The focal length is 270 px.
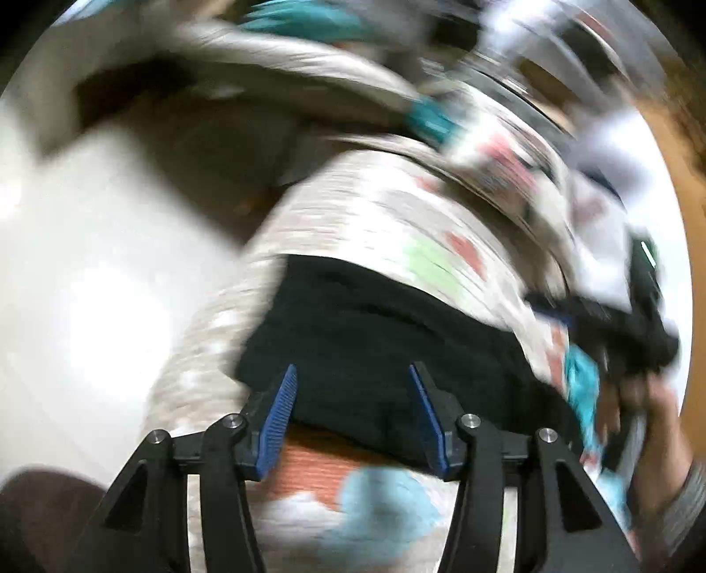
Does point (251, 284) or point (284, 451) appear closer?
point (284, 451)

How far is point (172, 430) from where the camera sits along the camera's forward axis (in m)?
0.132

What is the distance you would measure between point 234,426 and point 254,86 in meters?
0.509

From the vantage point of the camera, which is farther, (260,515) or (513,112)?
(513,112)

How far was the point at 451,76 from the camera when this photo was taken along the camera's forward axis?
59.8 cm

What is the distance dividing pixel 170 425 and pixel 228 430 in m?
0.113

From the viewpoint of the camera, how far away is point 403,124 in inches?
17.17

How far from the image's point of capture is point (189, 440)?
2.60 inches

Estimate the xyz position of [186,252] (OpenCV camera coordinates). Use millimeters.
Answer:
(-350, -93, 495)

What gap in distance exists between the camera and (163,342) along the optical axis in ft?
1.308

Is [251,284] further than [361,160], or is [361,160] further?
[361,160]

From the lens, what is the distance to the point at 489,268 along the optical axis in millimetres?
410

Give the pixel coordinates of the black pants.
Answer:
[380, 344]

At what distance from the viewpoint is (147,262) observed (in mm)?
434

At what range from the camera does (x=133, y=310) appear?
0.384 metres

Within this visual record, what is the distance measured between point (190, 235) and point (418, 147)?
0.507 m

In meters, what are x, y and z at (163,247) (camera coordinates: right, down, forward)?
(-0.397, -0.103, 0.465)

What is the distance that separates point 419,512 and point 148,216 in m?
0.693
